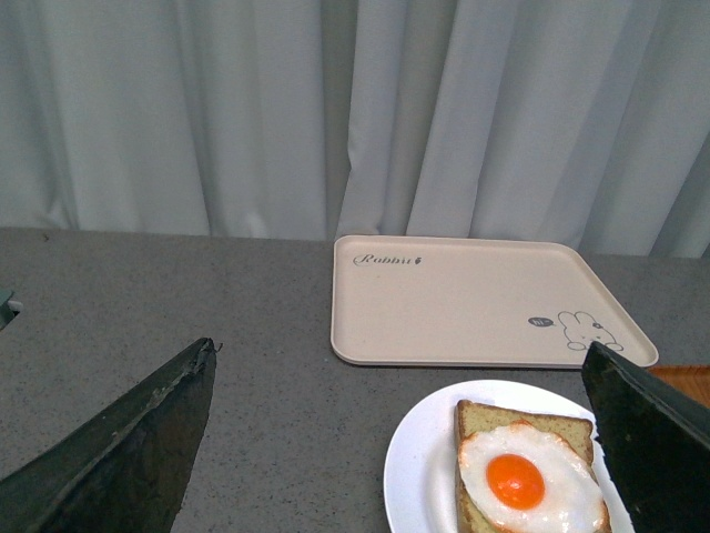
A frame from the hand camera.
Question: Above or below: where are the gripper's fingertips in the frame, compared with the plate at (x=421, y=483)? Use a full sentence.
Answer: In the frame, the gripper's fingertips are above the plate at (x=421, y=483).

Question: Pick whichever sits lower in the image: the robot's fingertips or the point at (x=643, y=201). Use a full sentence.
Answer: The robot's fingertips are lower in the image.

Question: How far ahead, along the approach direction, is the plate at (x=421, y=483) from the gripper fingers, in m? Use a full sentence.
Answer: Along the gripper's pointing direction, the plate at (x=421, y=483) lies ahead of the fingertips by 0.137 meters.

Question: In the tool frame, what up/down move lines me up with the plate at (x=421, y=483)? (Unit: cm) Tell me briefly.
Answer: Move the gripper 24.8 centimeters down.

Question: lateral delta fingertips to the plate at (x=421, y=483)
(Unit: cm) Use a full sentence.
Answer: The sideways correction needed to align the end effector with the plate at (x=421, y=483) is 4.2 centimeters right.

